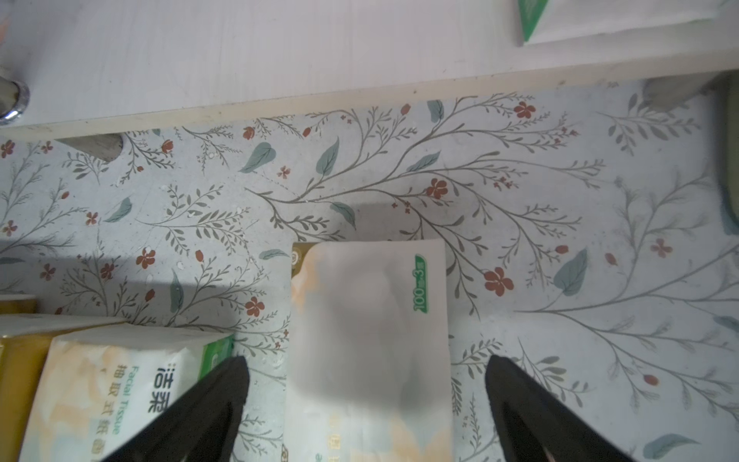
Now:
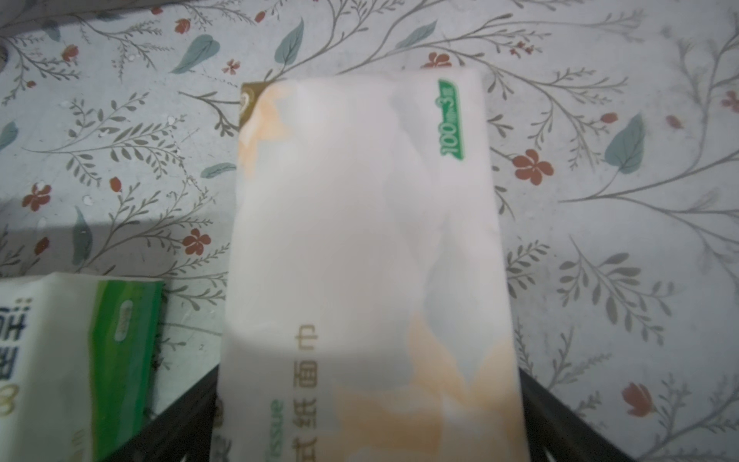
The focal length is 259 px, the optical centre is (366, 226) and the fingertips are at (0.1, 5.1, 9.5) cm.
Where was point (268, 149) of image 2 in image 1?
[311, 297]
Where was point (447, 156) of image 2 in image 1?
[417, 311]
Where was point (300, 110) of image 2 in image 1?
[330, 271]
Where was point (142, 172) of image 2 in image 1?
[218, 248]
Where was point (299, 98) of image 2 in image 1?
[329, 261]
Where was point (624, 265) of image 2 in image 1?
[555, 366]
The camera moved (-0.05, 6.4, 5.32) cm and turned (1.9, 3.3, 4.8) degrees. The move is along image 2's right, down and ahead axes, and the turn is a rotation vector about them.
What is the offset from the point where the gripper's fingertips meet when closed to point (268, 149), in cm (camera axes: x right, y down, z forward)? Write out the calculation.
In image 1: (311, 297)
Lens distortion: small, but non-square pixels can throw off triangulation
Depth ≈ 8.6 cm
Right of the camera ≈ -3.3 cm
Down from the camera ≈ -2.4 cm
From the fingertips = (right, down, depth) - fingertips = (-3.3, -2.4, 8.6) - (0.1, 5.1, 9.5) = (-3.4, -7.5, -0.9) cm
Between the fingers? no
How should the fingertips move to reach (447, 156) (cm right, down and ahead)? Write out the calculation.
In image 1: (417, 311)
Lens distortion: small, but non-square pixels can throw off triangulation
Depth ≈ 8.3 cm
Right of the camera = (x - centre x) × depth / focal length = (447 - 366) × 8.3 / 259 = 2.6 cm
Down from the camera = (y - centre y) × depth / focal length = (156 - 226) × 8.3 / 259 = -2.2 cm
From the fingertips = (right, down, depth) - fingertips = (2.6, -2.2, 8.3) - (0.1, 5.1, 9.5) = (2.5, -7.3, -1.2) cm
Between the fingers? no
